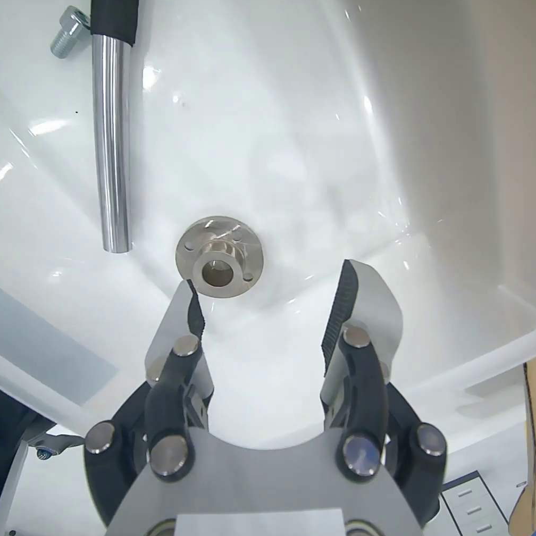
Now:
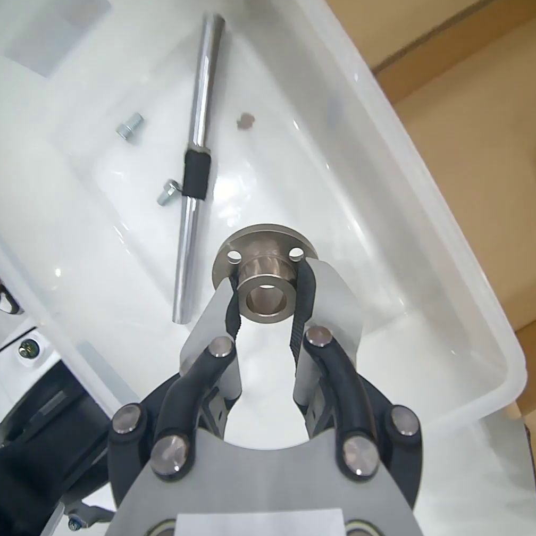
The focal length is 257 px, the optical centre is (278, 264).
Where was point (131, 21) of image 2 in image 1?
out of view
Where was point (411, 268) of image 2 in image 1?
[427, 175]
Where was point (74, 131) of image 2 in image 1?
out of view
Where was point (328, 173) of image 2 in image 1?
[336, 17]
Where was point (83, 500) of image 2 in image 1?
[48, 432]
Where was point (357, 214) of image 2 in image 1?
[371, 92]
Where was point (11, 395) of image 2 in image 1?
out of view
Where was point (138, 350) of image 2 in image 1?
[65, 289]
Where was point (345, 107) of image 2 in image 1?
out of view
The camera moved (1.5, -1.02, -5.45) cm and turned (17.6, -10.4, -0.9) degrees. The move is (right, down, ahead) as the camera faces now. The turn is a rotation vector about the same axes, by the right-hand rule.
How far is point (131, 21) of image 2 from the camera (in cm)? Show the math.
Same point in image 1: out of view, so can't triangulate
Estimated depth ≈ 18.3 cm
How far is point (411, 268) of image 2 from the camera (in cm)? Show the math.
Same point in image 1: (427, 175)
Lens distortion: small
Corrected for the turn = (427, 175) rotated by (-17.6, 10.4, 0.9) degrees = (487, 254)
Disparity in x = 487 − 411 = 76 px
Pixels from centre = 487 − 278 = 209 px
Depth = (focal length × move right − pixels from centre × move ahead) ÷ disparity = (257 × 1.5 − 209 × (-5.45)) ÷ 76 = (385.5 − (-1139.05)) ÷ 76 = 1524.55 ÷ 76 = 20.1 cm
